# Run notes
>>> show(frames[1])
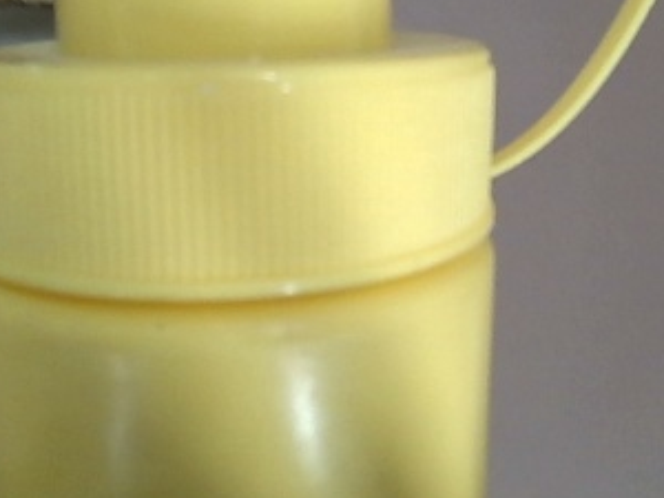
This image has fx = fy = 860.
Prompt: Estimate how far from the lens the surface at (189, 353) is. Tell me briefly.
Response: The surface at (189, 353) appears at a camera distance of 0.072m.

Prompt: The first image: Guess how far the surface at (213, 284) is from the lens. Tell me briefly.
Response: The surface at (213, 284) is at a depth of 0.071m.

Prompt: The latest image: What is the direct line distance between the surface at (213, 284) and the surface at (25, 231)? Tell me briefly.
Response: The estimated distance from the surface at (25, 231) to the surface at (213, 284) is 0.017m.

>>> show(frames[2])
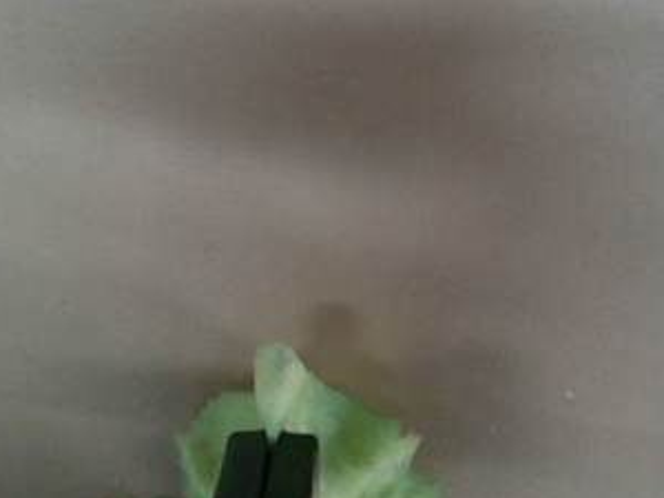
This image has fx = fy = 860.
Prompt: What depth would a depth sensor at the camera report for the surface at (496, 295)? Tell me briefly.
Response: The camera sees the surface at (496, 295) at a depth of 0.183m.

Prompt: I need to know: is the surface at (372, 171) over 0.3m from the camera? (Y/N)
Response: N

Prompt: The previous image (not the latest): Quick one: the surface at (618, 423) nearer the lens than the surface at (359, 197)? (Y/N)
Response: N

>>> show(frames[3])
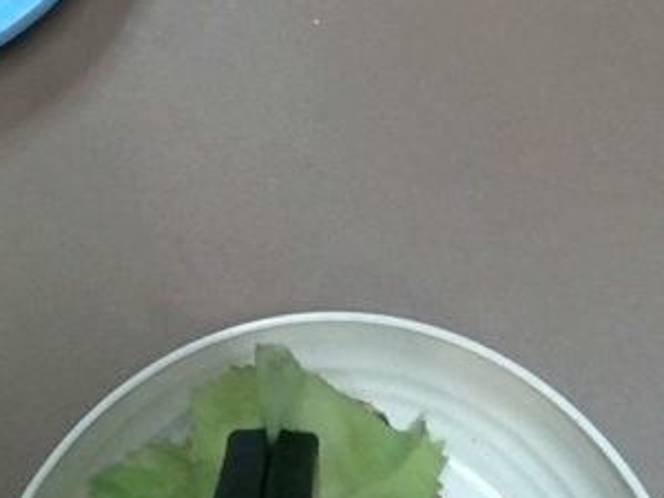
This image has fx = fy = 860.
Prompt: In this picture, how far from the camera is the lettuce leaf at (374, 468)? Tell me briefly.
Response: Relative to the camera, the lettuce leaf at (374, 468) sits at a depth of 0.176m.

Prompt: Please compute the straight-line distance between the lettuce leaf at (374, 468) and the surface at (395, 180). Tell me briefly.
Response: Measured point to point, the lettuce leaf at (374, 468) and the surface at (395, 180) are 0.141m apart.

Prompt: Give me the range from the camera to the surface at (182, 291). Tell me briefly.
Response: The distance from the camera to the surface at (182, 291) is 0.290m.

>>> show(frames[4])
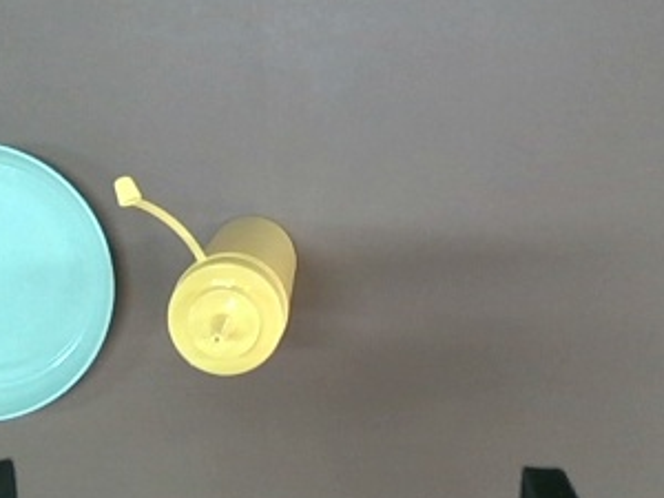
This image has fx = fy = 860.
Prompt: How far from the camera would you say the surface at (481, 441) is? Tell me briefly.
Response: The distance from the camera to the surface at (481, 441) is 0.641m.

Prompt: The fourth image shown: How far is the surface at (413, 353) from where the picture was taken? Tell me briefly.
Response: The surface at (413, 353) lies at roughly 0.629m from the camera.

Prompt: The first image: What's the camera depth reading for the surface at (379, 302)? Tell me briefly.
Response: The camera sees the surface at (379, 302) at a depth of 0.078m.

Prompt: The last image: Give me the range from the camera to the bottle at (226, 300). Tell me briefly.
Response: Looking through the camera, the bottle at (226, 300) is about 0.449m away.

